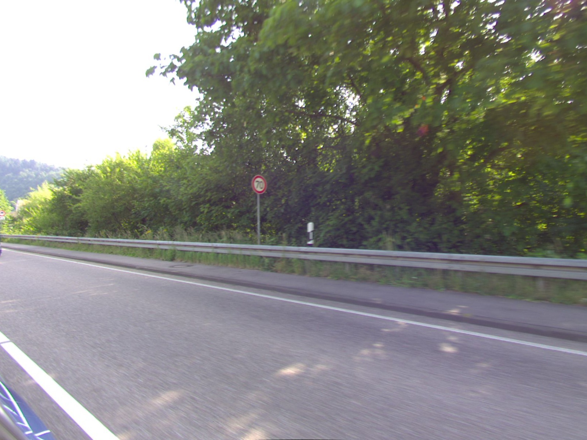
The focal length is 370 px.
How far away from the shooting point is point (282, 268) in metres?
9.98

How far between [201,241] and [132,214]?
951cm

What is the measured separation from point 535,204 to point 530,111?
395 cm

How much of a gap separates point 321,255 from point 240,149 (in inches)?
281

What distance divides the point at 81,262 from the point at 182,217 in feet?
14.8

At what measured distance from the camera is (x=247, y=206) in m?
16.2

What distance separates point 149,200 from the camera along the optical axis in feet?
68.8

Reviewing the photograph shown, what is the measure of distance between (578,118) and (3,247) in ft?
74.5

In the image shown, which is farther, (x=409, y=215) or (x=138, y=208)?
(x=138, y=208)

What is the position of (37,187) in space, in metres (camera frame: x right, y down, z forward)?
(-27.13, -3.37, 39.55)

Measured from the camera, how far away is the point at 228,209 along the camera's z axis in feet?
52.3

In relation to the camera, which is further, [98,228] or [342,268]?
[98,228]

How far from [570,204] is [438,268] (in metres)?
4.09

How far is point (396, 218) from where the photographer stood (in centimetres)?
903

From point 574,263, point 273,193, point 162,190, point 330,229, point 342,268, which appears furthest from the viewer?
point 162,190

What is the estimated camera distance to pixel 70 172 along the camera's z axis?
24.8 meters

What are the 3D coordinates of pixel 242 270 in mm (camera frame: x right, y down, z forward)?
(-1465, 1420, 10645)

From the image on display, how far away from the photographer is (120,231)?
23355 millimetres

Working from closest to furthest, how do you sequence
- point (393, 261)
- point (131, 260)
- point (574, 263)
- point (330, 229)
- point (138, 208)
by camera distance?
1. point (574, 263)
2. point (393, 261)
3. point (330, 229)
4. point (131, 260)
5. point (138, 208)

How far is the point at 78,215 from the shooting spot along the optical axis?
24.4 metres

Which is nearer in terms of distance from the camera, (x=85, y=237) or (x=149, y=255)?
(x=149, y=255)

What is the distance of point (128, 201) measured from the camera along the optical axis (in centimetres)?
2037

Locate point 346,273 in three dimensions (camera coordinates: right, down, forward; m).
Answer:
(1.27, 1.23, 8.61)
